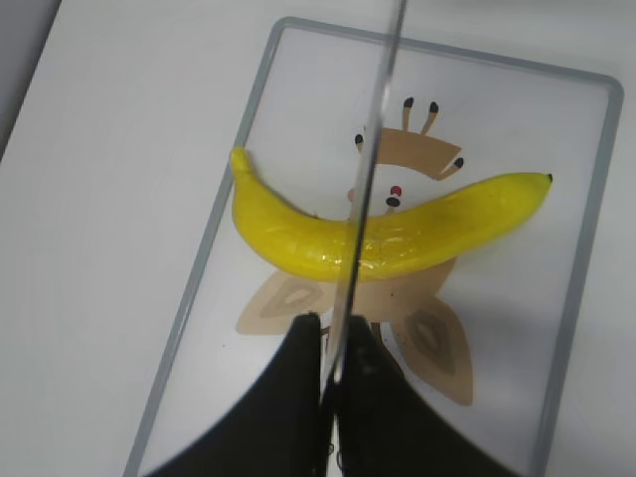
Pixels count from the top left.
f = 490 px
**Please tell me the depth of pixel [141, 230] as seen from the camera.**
Approximately 32.3 centimetres.

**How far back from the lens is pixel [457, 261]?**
Approximately 28.7 centimetres.

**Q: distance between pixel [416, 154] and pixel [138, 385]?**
Approximately 22.5 centimetres.

